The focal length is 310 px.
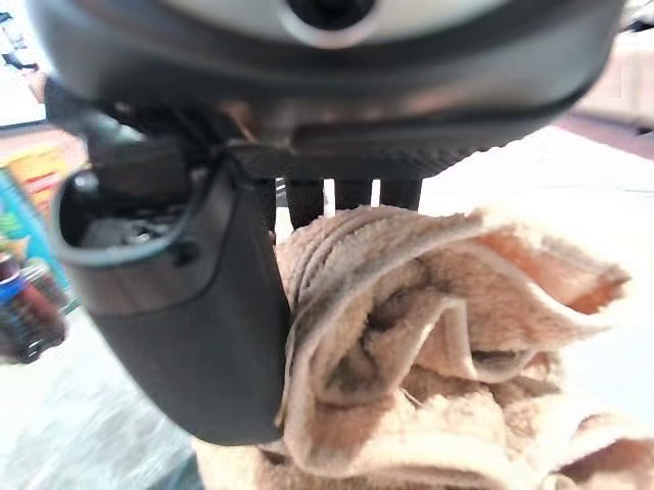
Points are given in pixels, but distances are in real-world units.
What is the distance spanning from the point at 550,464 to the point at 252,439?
0.229ft

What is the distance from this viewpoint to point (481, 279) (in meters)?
0.070

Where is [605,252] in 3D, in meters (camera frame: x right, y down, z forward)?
(0.063, 0.000, 0.068)

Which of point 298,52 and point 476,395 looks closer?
point 298,52

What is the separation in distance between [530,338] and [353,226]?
50 mm

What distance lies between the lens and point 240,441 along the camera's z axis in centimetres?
7.8

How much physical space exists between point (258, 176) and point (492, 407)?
0.252 feet

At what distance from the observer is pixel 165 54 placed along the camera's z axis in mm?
43

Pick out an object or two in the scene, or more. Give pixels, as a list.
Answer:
- cloth [429, 338]

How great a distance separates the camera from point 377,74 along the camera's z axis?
0.148 feet

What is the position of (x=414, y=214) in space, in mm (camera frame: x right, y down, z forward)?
(22, -10, 75)

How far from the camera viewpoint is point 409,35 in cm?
4.1

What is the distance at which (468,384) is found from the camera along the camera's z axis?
0.074 meters

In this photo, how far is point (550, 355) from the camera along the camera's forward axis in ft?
0.250

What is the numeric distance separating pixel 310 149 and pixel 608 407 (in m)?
0.098

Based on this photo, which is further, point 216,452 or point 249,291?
point 216,452

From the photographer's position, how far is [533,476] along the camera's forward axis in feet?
0.229

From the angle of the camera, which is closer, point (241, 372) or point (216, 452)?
point (241, 372)
